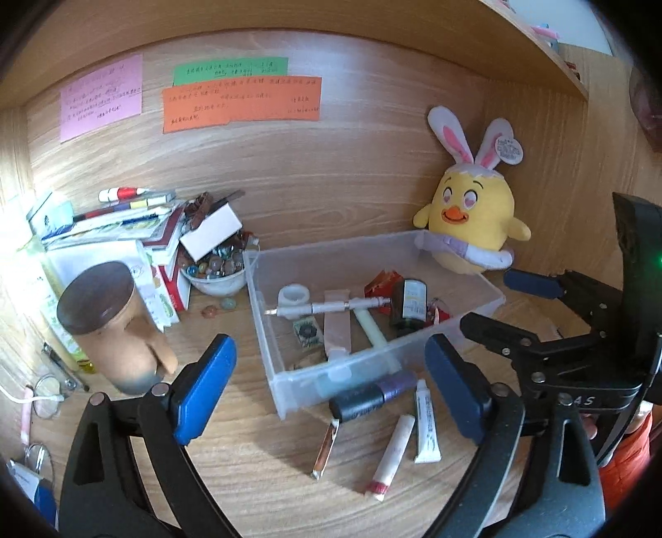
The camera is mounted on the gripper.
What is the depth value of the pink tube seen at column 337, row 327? about 26.4 cm
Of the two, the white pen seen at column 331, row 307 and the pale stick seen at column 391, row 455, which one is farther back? the white pen
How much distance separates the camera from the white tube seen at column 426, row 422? about 18.4 cm
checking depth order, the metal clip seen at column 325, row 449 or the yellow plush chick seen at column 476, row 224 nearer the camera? the metal clip
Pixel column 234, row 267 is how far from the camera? about 28.0 cm
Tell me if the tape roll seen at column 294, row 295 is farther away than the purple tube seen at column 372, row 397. yes
